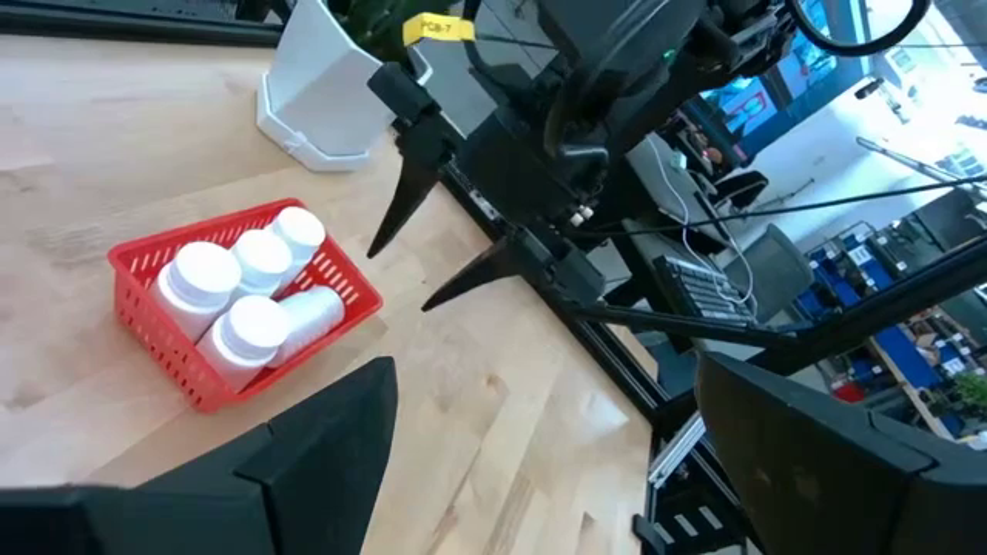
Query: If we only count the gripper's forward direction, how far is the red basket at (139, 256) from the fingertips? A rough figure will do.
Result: approximately 0.18 metres
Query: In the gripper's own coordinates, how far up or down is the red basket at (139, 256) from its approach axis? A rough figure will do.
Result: down by 0.03 metres
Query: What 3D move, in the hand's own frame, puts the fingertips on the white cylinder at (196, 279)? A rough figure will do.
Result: left by 0.18 metres, down by 0.04 metres and forward by 0.17 metres
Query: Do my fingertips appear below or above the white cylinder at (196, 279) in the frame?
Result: below
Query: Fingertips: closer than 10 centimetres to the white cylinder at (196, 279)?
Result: no
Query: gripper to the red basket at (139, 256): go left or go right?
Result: left
